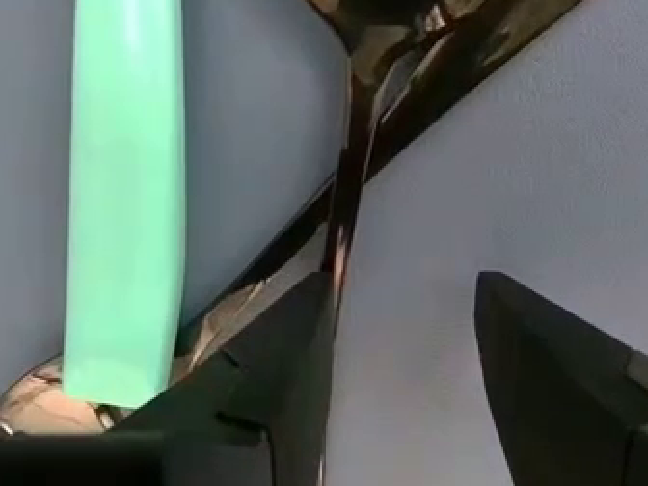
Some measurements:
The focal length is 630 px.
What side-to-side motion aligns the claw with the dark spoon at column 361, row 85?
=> 0.011 m to the left
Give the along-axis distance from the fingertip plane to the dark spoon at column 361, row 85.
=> Approximately 0.010 m
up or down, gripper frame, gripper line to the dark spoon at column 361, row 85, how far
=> 0.037 m up
